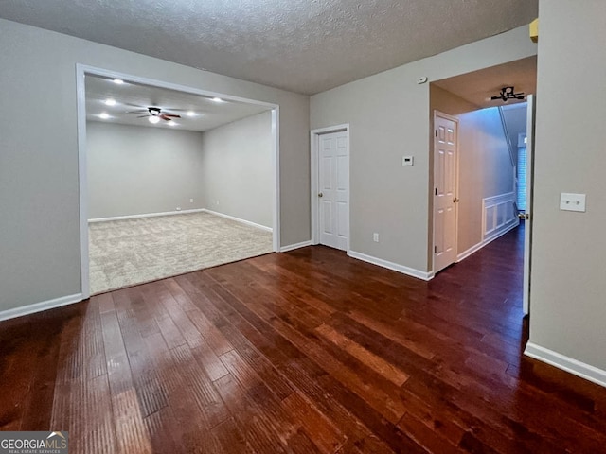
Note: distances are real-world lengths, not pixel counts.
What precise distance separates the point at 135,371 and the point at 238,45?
3.20 m

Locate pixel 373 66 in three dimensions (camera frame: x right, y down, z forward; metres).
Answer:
(0.91, -2.08, 3.77)

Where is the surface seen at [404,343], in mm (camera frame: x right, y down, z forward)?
(812, 933, 2324)

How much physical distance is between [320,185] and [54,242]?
12.6ft

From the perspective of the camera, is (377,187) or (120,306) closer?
(120,306)

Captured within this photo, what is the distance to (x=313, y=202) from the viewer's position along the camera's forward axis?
5434 mm

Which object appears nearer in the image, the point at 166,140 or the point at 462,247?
the point at 462,247

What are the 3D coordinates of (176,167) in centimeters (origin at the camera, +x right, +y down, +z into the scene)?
(-403, -188, 928)

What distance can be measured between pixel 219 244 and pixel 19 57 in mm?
3604

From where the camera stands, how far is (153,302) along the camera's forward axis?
3125mm

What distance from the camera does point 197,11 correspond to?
250 centimetres

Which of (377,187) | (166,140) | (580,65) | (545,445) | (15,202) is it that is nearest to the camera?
(545,445)

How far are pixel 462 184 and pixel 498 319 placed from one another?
2.41m

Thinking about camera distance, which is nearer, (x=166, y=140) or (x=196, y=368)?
(x=196, y=368)

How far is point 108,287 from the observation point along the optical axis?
3.51 meters

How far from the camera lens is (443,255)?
4109mm

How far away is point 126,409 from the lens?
5.52ft

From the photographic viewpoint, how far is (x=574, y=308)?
1.96m

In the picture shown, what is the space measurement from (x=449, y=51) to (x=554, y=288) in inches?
106

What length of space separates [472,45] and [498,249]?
3.55 metres

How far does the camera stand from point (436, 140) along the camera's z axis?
3.71m

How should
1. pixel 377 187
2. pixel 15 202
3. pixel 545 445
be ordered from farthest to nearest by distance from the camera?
1. pixel 377 187
2. pixel 15 202
3. pixel 545 445

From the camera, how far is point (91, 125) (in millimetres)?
7754
